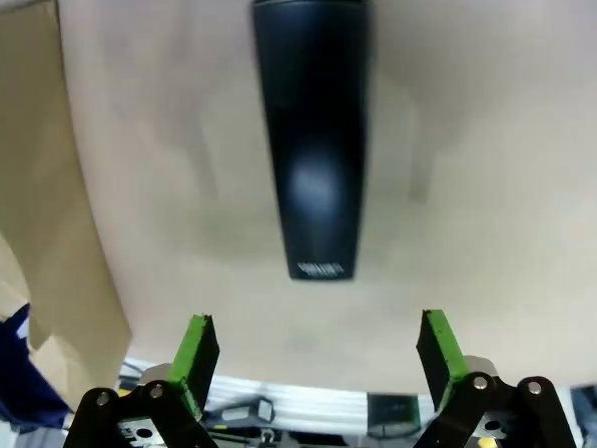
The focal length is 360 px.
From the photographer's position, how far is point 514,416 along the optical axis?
81 mm

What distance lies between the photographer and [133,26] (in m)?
0.116

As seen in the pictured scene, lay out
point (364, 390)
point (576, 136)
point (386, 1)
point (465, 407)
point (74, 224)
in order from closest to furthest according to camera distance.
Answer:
point (465, 407), point (386, 1), point (576, 136), point (74, 224), point (364, 390)

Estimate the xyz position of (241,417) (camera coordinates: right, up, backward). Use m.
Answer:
(-0.105, -0.356, -0.603)

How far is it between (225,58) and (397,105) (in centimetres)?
6.7

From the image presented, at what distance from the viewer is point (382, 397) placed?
47.0 cm

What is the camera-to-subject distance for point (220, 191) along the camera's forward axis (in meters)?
0.162

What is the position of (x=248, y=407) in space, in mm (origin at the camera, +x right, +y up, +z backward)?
(-91, -335, -607)

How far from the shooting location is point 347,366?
24.7 cm

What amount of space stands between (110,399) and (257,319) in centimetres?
13.4

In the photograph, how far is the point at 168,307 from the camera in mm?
219

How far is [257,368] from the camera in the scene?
25.8 cm

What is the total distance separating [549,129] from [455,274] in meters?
0.091

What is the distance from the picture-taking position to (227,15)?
0.375 ft

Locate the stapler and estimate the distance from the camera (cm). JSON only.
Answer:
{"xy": [314, 164], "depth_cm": 10.0}

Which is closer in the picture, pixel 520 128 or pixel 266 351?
pixel 520 128

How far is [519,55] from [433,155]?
0.056m

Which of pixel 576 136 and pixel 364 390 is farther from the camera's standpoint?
pixel 364 390
